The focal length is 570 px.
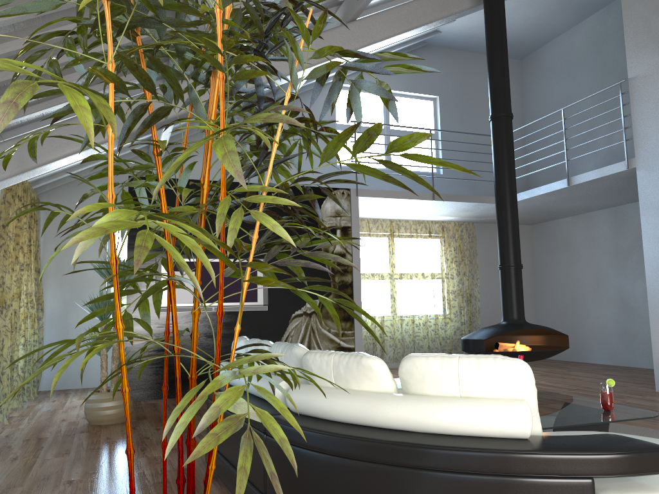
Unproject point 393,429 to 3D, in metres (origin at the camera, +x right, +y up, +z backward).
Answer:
(0.23, -0.66, -2.05)

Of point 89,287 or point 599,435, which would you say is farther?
point 89,287

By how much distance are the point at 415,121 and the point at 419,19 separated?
3881 millimetres

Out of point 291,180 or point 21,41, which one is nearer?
point 291,180

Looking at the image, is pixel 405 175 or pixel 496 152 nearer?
pixel 405 175

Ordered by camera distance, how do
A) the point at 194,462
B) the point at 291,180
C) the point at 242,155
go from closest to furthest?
the point at 194,462 < the point at 242,155 < the point at 291,180

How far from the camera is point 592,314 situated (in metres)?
9.45

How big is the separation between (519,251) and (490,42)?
2.31 metres

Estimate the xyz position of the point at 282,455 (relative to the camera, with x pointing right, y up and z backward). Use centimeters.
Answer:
(-19, -84, -230)

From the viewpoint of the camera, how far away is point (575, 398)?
396 centimetres

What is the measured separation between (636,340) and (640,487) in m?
7.83

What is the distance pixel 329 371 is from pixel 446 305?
18978 mm

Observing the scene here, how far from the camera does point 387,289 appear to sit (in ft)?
48.7

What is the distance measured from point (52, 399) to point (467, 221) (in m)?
7.07

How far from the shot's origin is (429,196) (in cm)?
816

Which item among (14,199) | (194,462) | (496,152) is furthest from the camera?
(14,199)

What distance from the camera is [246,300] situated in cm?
700

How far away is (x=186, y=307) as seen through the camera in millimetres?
6741

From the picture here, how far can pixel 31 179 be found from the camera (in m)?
7.01

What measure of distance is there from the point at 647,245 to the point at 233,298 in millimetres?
4780

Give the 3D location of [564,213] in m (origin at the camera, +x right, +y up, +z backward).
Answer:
(3.93, 0.57, -9.56)

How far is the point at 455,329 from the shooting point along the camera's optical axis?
1577 centimetres

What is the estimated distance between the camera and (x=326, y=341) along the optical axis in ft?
24.1
